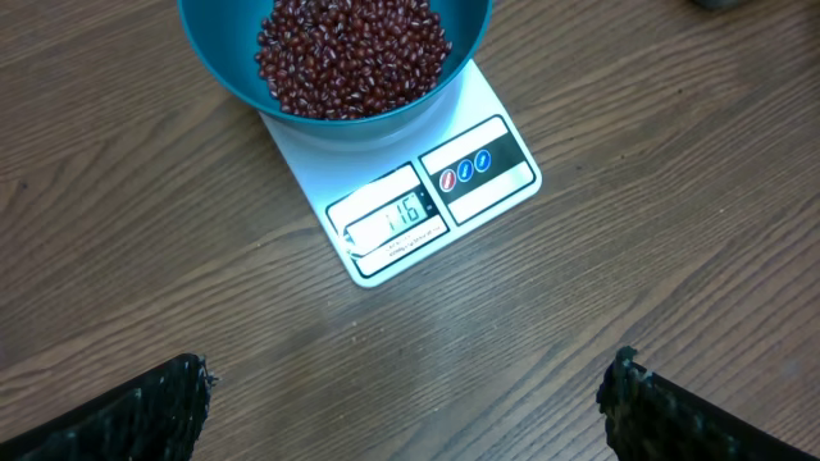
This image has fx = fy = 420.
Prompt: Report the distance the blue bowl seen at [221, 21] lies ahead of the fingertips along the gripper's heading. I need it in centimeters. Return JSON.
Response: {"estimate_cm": 20.5}

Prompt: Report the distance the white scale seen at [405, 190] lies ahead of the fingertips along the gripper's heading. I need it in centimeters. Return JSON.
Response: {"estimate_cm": 20.0}

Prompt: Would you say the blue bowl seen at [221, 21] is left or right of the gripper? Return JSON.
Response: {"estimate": "left"}

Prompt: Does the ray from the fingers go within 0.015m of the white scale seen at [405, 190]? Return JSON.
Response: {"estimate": false}

